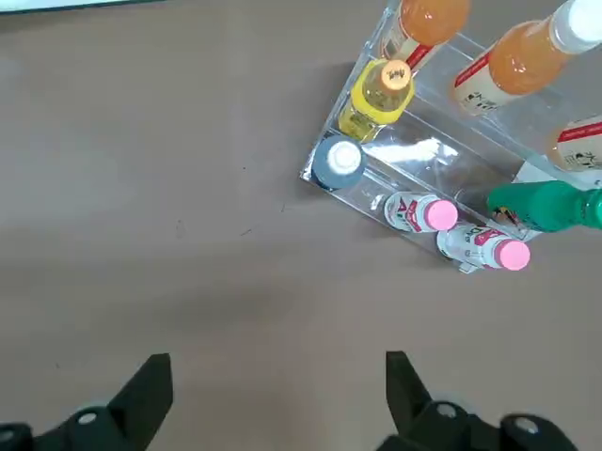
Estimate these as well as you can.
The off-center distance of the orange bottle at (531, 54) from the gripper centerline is 202 mm right.
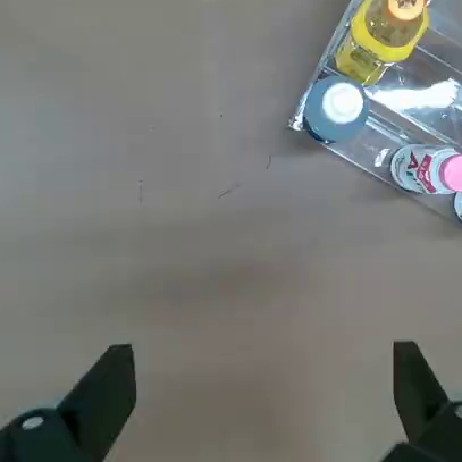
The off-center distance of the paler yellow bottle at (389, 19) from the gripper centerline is 85 mm right.
